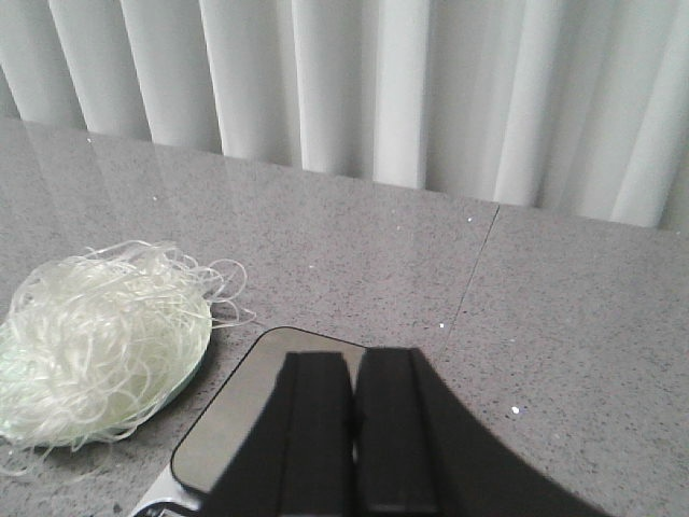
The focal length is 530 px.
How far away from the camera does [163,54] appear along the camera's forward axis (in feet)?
2.449

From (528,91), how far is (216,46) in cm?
39.1

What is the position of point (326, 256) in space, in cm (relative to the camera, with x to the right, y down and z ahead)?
(-1.5, 1.1, 55.6)

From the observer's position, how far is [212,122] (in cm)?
78.9

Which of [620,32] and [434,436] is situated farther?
[620,32]

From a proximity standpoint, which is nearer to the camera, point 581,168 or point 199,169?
point 581,168

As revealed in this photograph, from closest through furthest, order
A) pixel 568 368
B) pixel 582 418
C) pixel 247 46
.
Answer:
pixel 582 418, pixel 568 368, pixel 247 46

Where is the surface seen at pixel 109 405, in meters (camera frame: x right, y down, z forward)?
(-0.155, 0.106, 0.357)

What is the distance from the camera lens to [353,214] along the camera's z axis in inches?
24.58

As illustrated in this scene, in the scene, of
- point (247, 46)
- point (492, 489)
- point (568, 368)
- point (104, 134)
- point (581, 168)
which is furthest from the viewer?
point (104, 134)

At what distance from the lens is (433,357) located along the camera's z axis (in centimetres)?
43.7

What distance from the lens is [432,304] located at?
491 millimetres

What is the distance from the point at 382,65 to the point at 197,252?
12.03 inches

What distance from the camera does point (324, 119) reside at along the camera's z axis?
70.1cm

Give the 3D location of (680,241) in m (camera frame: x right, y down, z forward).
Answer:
(0.359, -0.005, 0.566)

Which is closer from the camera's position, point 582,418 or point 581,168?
point 582,418

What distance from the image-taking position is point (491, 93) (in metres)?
0.616

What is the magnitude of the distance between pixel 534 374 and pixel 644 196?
29.1 centimetres

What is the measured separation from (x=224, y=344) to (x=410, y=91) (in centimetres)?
36.6

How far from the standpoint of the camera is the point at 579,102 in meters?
0.593

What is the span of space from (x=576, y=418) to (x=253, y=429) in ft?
1.207

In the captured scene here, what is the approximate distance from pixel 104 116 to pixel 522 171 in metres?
0.635

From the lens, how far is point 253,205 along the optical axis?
24.76 inches
